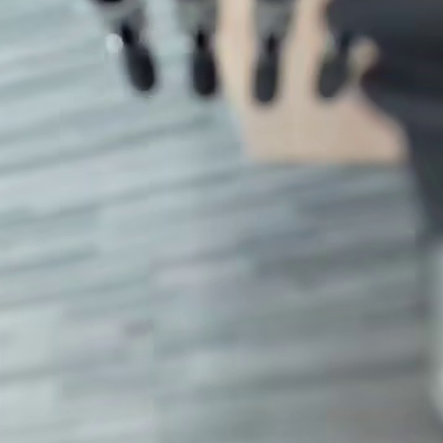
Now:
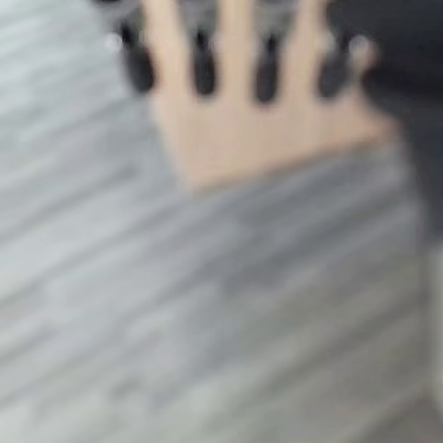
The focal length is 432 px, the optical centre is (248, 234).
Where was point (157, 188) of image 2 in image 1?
[225, 145]
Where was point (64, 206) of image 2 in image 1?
[137, 141]
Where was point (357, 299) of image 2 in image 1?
[386, 320]
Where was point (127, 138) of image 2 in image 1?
hidden
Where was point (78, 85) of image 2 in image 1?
hidden
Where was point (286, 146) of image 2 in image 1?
[363, 137]
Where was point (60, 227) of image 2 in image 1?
[128, 161]
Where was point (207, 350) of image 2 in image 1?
[221, 321]
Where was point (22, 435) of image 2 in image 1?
[47, 341]
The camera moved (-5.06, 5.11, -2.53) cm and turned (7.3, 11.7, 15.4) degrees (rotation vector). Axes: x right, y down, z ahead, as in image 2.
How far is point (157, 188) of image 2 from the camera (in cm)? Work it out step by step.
Match in image 1: (225, 145)
Lens distortion: small
With the camera's turn undone = (225, 145) rotated by (-7.3, -11.7, -15.4) degrees = (120, 220)
Parallax in x = 120 - 157 = -37 px
Pixels from centre = 120 - 248 = -128 px
Depth = (focal length × move right - pixels from centre × move ahead) / parallax = (432 × (-5.06) - (-128) × (-2.53)) / (-37) = (-2185.92 - 323.84) / (-37) = -2509.76 / (-37) = 67.8 cm
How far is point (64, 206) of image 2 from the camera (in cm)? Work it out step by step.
Match in image 1: (137, 141)
Lens distortion: small
With the camera's turn undone = (137, 141) rotated by (-7.3, -11.7, -15.4) degrees = (24, 239)
Parallax in x = 24 - 64 = -40 px
Pixels from centre = 24 - 248 = -224 px
Depth = (focal length × move right - pixels from centre × move ahead) / parallax = (432 × (-5.06) - (-224) × (-2.53)) / (-40) = (-2185.92 - 566.72) / (-40) = -2752.64 / (-40) = 68.8 cm
